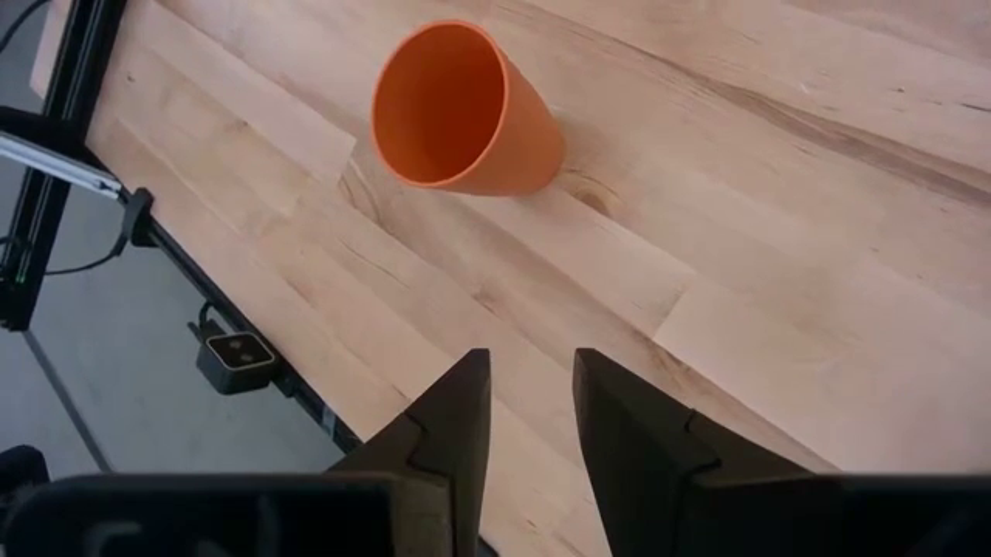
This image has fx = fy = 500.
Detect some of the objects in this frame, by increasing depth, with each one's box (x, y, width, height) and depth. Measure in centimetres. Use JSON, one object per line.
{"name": "orange plastic cup", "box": [372, 20, 192, 175], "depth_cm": 29.4}
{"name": "black metal frame", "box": [0, 0, 361, 452], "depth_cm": 57.3}

